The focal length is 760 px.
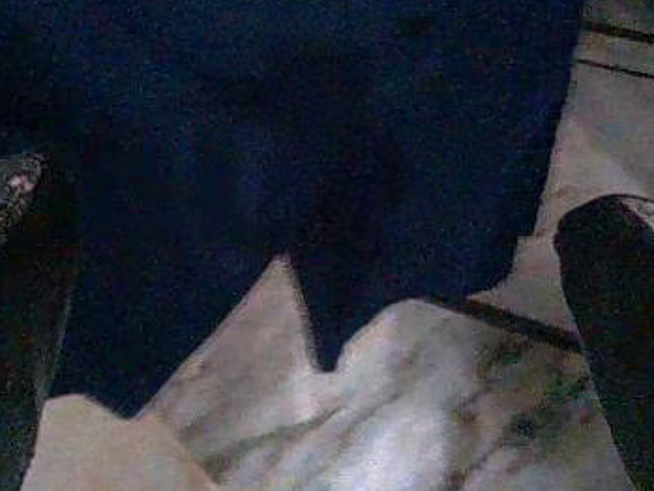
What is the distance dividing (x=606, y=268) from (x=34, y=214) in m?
0.067

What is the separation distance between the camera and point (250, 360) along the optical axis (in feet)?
3.126

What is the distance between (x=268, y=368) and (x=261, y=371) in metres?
0.011

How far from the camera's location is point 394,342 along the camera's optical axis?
0.990m

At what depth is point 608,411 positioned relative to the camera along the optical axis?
9.7 centimetres

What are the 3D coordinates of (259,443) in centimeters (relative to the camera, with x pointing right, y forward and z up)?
(-7.8, 88.1, -22.5)

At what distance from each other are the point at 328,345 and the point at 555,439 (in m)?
0.507

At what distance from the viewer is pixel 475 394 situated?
3.112 feet

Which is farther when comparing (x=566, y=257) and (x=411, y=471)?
(x=411, y=471)

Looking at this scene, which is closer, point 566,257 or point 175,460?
point 566,257

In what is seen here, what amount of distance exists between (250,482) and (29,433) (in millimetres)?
812

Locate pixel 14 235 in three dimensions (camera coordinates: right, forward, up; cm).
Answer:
(-3.2, 7.5, 0.1)

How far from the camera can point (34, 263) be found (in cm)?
7.9

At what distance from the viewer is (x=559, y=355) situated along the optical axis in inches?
39.13

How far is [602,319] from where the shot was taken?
3.78 inches

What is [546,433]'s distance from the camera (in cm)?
91.9

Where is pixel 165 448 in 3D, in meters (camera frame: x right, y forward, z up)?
(-0.184, 0.869, -0.231)

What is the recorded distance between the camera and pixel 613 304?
3.67 inches

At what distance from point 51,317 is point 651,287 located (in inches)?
2.61

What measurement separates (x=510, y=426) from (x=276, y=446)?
275mm
